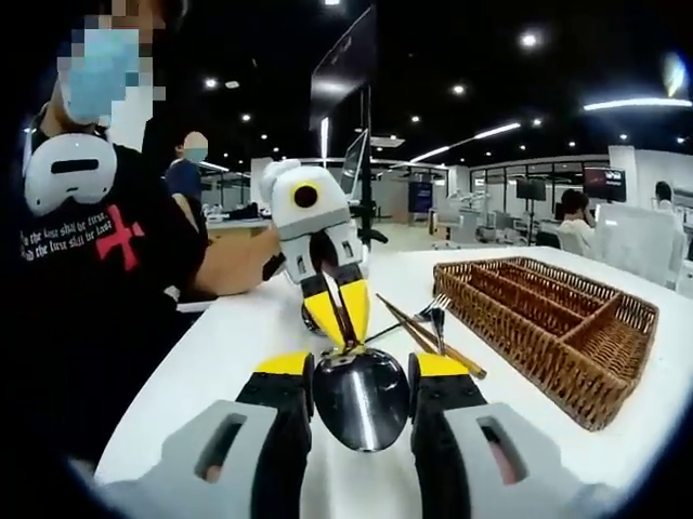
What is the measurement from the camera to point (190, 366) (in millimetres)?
168

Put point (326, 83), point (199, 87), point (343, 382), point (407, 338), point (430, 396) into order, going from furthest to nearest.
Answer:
point (199, 87) → point (326, 83) → point (407, 338) → point (343, 382) → point (430, 396)

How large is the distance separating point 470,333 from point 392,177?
18.434 ft

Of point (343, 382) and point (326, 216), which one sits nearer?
point (343, 382)

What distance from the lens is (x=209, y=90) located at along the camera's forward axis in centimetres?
229.3

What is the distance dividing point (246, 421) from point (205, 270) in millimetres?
365

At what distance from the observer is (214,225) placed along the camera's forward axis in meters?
1.77

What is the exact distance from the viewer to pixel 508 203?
4570 millimetres

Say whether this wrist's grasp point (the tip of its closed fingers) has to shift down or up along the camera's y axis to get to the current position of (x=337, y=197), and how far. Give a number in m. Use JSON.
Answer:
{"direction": "up", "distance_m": 0.107}

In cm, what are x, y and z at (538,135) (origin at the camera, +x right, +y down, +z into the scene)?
(388.1, -248.3, 329.3)

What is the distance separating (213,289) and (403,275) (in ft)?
1.24

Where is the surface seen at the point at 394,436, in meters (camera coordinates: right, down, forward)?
(0.016, 0.080, 0.074)

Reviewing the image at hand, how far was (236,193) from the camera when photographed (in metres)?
5.33

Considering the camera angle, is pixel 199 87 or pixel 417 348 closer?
pixel 417 348

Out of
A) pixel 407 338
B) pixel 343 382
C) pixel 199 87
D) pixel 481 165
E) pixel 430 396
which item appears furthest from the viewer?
pixel 481 165

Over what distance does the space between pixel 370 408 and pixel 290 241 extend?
0.18m

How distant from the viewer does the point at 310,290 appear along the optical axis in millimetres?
183

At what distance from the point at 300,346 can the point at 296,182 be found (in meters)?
0.18

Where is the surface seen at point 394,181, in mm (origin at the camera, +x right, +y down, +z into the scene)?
(915, -1747, 5487)

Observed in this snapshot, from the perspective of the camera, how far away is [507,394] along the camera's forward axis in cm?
14.3

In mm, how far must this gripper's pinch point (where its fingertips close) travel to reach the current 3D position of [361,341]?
28

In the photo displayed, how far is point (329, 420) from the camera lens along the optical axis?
0.270 ft

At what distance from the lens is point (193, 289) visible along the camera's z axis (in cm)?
33.1

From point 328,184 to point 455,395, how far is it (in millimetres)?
194

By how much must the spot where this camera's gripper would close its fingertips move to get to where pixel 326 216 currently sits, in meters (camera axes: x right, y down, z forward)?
(-0.042, -0.089, 0.093)

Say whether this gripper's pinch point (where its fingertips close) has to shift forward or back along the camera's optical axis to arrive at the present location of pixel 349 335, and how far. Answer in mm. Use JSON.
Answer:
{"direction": "forward", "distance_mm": 30}

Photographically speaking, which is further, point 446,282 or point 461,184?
point 461,184
